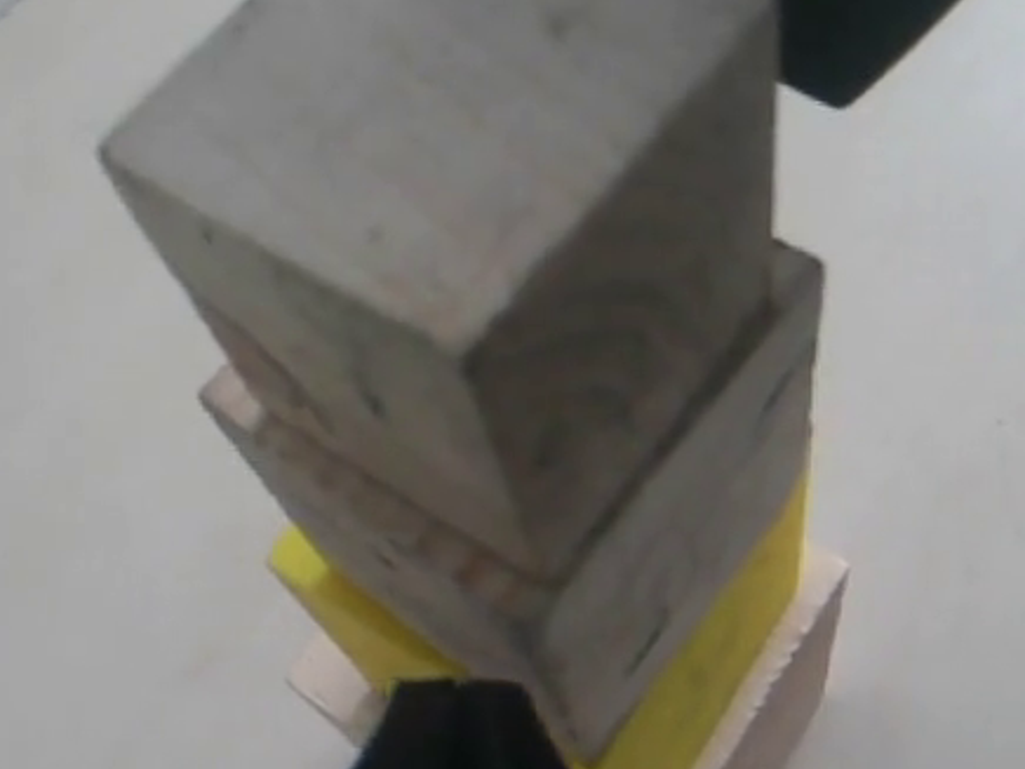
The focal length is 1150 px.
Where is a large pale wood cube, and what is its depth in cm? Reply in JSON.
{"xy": [452, 189], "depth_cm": 8.2}
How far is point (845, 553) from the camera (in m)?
0.301
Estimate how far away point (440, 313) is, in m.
0.077
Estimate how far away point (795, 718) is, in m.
0.255
